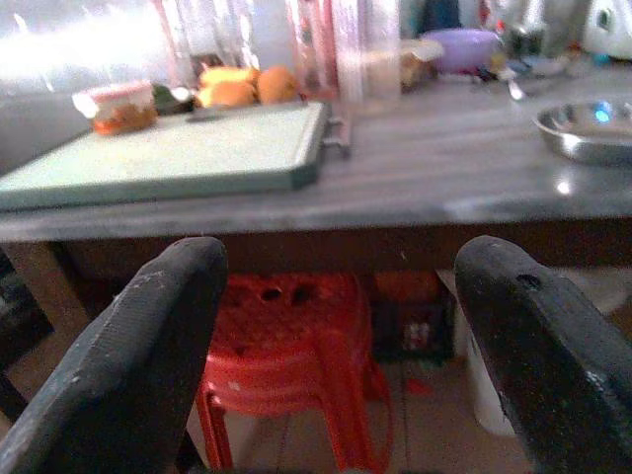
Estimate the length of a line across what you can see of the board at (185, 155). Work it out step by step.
Real size: about 36.0 cm
Endpoints: (16, 169), (320, 144)
Size in the image = sqrt((320 - 16)^2 + (169 - 144)^2) = 305 px
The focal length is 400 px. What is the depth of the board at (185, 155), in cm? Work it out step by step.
Depth = focal length * real size / size in the image = 400 * 36.0 / 305 = 47.2 cm
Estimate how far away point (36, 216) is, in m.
0.39
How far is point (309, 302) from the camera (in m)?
0.62
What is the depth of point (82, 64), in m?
0.96
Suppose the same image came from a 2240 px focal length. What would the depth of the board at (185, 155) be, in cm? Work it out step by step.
Depth = focal length * real size / size in the image = 2240 * 36.0 / 305 = 264.4 cm
